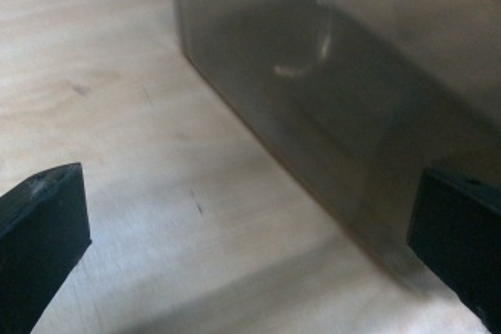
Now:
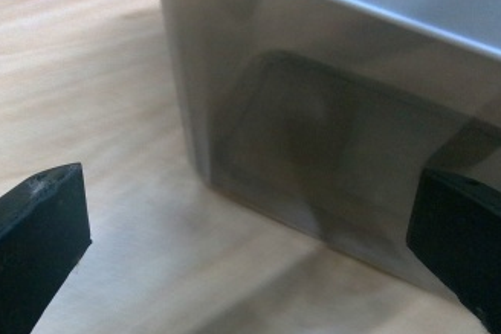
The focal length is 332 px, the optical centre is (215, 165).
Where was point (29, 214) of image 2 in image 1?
on the gripper
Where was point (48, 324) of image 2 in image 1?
out of view
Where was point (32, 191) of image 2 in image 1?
on the gripper
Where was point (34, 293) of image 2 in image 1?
on the gripper
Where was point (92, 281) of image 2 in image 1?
out of view
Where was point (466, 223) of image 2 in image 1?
on the gripper
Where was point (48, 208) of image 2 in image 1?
on the gripper
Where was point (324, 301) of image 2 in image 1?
out of view
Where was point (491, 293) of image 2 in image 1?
on the gripper
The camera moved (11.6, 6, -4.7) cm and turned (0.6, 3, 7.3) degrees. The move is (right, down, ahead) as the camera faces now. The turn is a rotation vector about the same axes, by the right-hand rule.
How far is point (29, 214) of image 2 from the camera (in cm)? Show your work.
In image 1: it moves with the camera, so can't triangulate
Depth ≈ 6.6 cm
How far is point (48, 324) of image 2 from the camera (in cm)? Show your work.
In image 1: out of view, so can't triangulate
Depth ≈ 13.1 cm
